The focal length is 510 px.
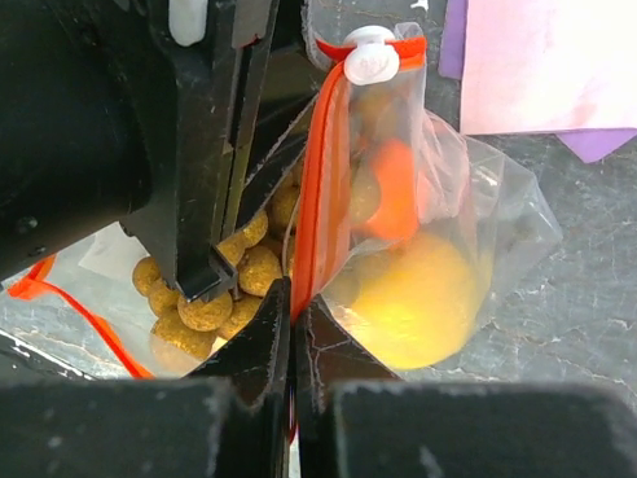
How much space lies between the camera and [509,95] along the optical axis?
31.7 cm

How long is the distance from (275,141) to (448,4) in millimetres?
219

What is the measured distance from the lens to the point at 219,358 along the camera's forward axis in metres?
0.089

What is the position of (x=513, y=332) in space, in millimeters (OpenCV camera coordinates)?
(135, 65, 356)

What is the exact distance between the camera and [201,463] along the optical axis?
0.105 feet

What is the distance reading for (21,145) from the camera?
80 mm

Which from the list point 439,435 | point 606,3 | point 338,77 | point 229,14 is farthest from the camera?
point 606,3

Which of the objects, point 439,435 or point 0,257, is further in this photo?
point 0,257

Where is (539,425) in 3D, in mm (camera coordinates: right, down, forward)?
(14, 12, 33)

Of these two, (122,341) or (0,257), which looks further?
(122,341)

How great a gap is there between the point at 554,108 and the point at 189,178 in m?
0.286

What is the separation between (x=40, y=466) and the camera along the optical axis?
0.100 feet

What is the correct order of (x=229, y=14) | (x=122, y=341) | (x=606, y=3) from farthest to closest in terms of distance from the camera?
1. (x=122, y=341)
2. (x=606, y=3)
3. (x=229, y=14)

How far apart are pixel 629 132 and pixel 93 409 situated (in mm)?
348

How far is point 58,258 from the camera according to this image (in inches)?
14.80

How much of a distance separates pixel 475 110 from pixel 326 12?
0.114 m

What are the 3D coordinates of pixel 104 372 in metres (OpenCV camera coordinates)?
(-0.169, 0.105, 0.393)

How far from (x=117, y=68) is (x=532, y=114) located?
0.291m

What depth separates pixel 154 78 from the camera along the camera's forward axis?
0.256ft

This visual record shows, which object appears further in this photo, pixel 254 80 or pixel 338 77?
pixel 338 77

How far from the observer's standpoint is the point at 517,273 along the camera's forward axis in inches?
13.64

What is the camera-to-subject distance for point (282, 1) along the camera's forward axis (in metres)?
0.100

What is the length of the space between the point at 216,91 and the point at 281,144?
0.265 ft
